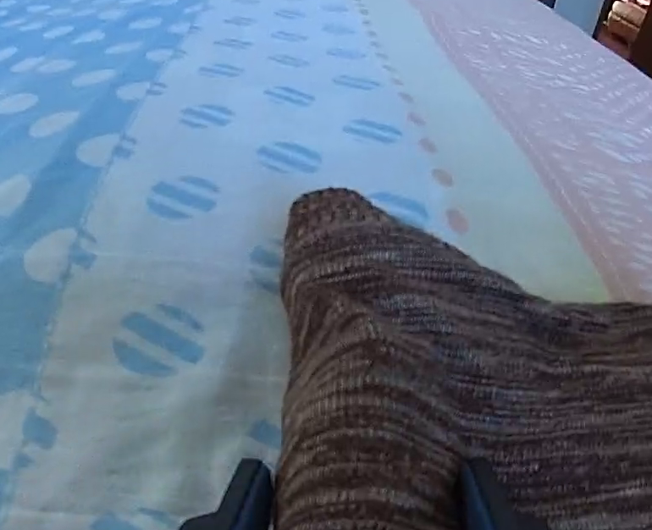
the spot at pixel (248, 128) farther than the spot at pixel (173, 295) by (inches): 3.6
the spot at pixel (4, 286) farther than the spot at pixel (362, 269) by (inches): 1.2
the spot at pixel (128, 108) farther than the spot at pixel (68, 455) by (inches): 5.8
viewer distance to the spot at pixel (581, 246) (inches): 8.8
